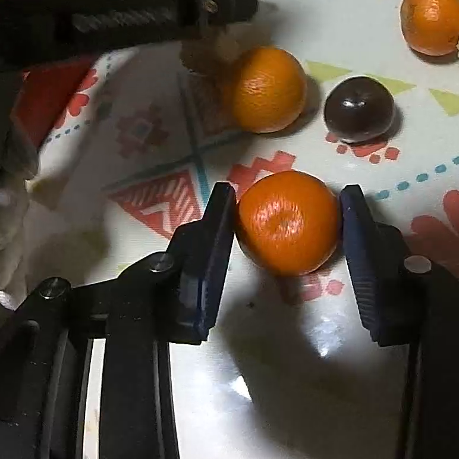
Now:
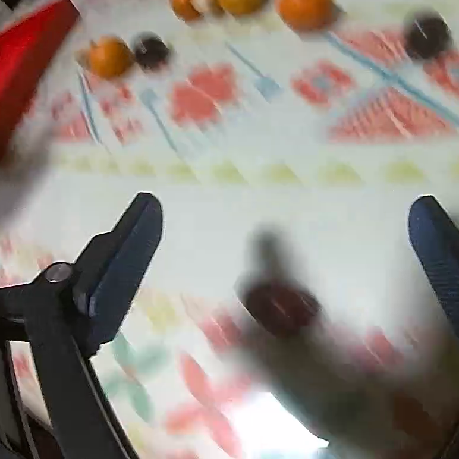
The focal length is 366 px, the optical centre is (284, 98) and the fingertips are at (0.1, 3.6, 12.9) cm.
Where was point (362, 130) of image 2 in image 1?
out of view
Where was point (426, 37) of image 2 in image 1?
out of view
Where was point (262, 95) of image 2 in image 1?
out of view
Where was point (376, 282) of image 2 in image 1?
out of view
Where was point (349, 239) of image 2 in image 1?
out of view
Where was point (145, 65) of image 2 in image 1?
[340, 126]
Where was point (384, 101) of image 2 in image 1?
out of view
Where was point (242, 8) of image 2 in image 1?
out of view
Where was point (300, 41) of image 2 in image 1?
out of view
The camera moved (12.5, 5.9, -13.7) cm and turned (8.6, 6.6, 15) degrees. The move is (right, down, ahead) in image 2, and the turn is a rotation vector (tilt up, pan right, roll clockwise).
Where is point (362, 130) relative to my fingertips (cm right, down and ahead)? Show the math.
In image 1: out of view, so can't triangulate
Depth by eye ≈ 18.7 cm
Right of the camera = (x - centre x) * depth / focal length = (362 - 284) * 18.7 / 366 = 4.0 cm
Down from the camera = (y - centre y) * depth / focal length = (130 - 98) * 18.7 / 366 = 1.6 cm
From the fingertips = (right, down, depth) - fingertips = (4.0, 1.6, 18.7) - (0.1, 3.6, 12.9) = (3.9, -2.0, 5.8) cm
Between the fingers? no
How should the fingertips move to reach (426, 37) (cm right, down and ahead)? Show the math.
In image 1: out of view, so can't triangulate
Depth by eye ≈ 18.7 cm
Right of the camera ≈ 7.7 cm
Down from the camera ≈ -3.4 cm
From the fingertips = (right, down, depth) - fingertips = (7.7, -3.4, 18.7) - (0.1, 3.6, 12.9) = (7.6, -7.0, 5.8) cm
Between the fingers? no
